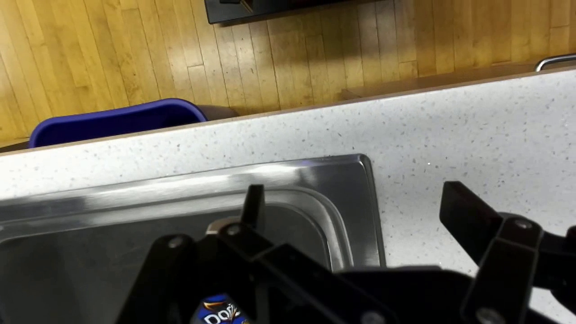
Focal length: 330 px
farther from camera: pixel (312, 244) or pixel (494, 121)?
pixel (312, 244)
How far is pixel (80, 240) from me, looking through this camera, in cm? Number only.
43.9
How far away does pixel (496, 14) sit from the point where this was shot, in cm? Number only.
102.5
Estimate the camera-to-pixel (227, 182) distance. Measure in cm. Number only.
28.9
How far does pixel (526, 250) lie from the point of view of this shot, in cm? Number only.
9.0
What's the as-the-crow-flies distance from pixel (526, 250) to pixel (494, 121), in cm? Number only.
21.0
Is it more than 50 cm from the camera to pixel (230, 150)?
No
